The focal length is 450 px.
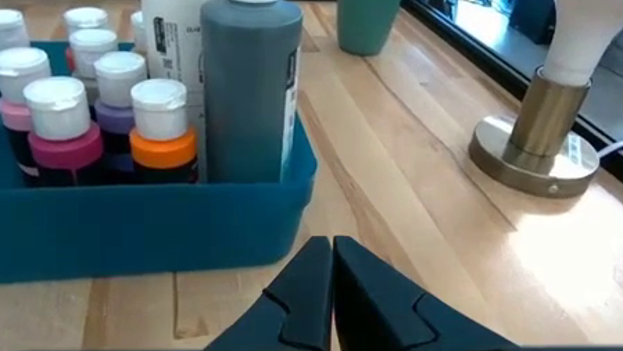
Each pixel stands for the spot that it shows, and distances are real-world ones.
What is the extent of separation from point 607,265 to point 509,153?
0.11 m

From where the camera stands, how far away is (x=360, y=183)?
344 mm

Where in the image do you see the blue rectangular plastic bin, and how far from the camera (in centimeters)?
(64, 244), 22.3 centimeters

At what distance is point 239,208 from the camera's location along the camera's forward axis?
227 mm

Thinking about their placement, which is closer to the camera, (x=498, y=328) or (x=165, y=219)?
(x=165, y=219)

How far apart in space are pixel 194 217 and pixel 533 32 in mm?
3977

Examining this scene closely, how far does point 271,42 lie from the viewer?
209mm

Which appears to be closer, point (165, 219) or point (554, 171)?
point (165, 219)

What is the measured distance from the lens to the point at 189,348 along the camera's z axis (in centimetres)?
22.0

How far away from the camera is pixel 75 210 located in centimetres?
20.9

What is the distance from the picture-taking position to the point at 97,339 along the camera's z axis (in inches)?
8.56

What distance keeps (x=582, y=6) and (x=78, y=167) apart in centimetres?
31.2

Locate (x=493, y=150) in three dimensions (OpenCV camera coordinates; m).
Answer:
(0.146, -0.020, 0.369)

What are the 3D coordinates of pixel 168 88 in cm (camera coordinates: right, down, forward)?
(-7.0, -4.3, 22.0)

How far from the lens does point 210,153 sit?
253 mm

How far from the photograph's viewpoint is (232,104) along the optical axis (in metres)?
0.23

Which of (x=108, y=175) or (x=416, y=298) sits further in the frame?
(x=108, y=175)

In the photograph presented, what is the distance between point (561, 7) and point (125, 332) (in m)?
0.33

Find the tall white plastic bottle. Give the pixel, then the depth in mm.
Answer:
(179, 21), 240 mm
